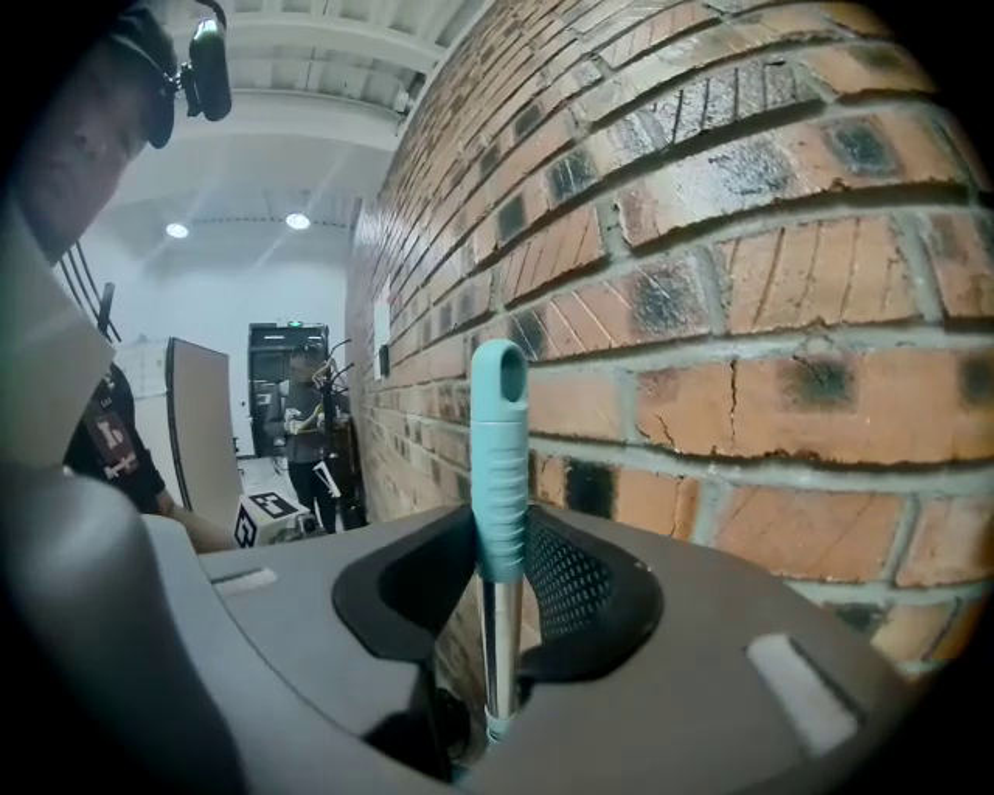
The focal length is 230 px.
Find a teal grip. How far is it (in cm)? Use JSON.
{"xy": [499, 382], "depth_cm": 9.5}
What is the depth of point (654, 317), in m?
0.12
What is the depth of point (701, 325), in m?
0.10
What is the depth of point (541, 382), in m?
0.19
